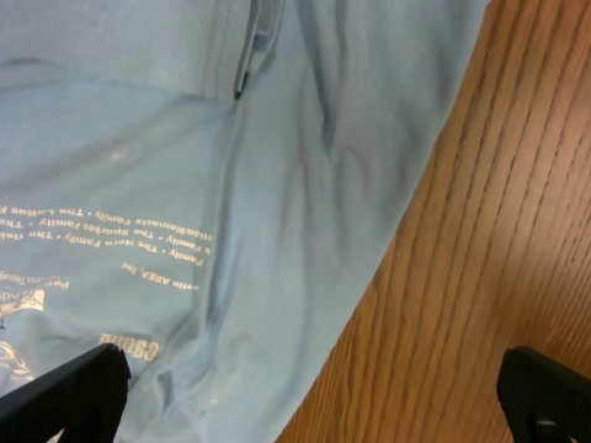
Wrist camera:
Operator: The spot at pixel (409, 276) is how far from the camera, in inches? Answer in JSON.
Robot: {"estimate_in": 9}
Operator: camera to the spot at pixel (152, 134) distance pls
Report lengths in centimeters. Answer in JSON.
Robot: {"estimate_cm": 22}
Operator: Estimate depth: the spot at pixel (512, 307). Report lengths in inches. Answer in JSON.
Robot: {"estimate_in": 9}
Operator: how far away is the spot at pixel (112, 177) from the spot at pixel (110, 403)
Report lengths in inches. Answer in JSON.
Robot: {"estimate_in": 7}
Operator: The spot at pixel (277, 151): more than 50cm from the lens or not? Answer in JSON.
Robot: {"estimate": false}
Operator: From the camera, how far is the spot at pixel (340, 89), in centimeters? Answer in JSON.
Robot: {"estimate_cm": 21}
